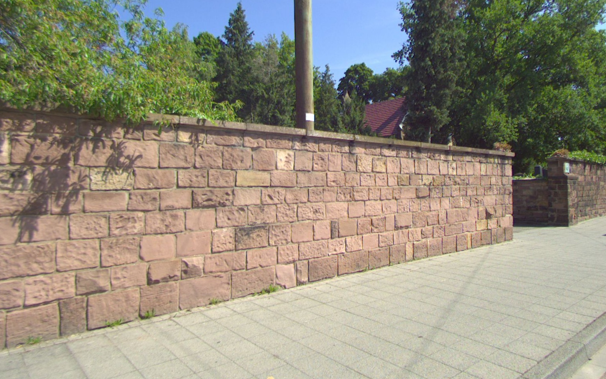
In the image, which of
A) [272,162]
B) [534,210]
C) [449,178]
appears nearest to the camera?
[272,162]

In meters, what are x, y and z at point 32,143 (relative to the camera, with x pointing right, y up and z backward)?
(-2.25, 0.37, -3.41)

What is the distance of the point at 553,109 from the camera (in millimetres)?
26930

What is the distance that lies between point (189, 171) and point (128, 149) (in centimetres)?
64

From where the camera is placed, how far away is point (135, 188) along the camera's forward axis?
397 cm

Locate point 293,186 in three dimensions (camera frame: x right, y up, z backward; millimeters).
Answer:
(-116, 36, -5199)

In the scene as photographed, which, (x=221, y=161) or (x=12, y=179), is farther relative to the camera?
(x=221, y=161)

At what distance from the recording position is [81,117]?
3653 millimetres

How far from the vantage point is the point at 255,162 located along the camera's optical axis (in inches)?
190

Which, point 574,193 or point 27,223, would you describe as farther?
point 574,193

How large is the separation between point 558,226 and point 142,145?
12.6m

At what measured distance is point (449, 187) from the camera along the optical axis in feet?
24.7

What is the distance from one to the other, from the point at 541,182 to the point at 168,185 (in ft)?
42.7

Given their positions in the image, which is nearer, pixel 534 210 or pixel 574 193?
pixel 574 193

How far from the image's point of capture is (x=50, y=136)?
350cm

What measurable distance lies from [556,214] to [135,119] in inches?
511

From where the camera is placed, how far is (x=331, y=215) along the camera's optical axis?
562 cm

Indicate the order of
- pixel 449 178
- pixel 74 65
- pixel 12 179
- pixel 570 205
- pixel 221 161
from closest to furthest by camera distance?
pixel 12 179 < pixel 74 65 < pixel 221 161 < pixel 449 178 < pixel 570 205

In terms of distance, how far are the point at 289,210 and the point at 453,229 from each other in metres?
3.92

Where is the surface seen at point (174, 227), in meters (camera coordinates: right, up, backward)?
(-1.31, -0.37, -4.19)

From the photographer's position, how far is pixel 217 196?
4475 millimetres

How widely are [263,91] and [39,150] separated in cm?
2147

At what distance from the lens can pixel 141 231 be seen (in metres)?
4.00
